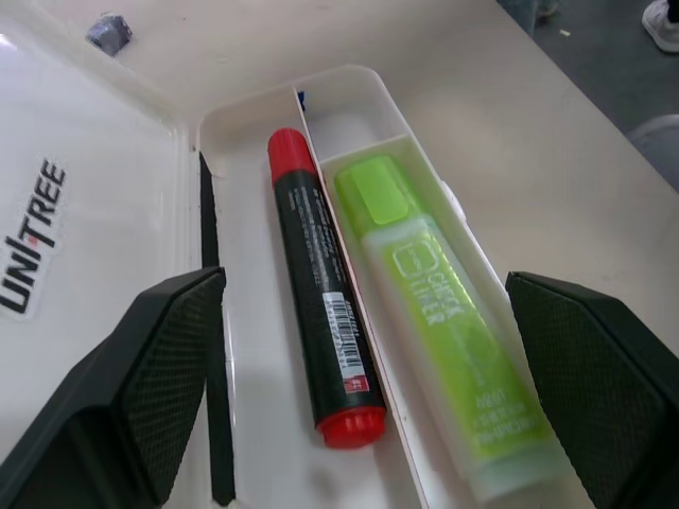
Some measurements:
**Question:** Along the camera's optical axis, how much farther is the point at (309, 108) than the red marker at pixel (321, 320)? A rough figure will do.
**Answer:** roughly 77 mm

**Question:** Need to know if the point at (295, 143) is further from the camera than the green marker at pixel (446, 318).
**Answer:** yep

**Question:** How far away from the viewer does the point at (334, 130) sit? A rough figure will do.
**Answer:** roughly 191 mm

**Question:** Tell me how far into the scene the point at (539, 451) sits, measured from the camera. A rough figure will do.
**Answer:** roughly 88 mm

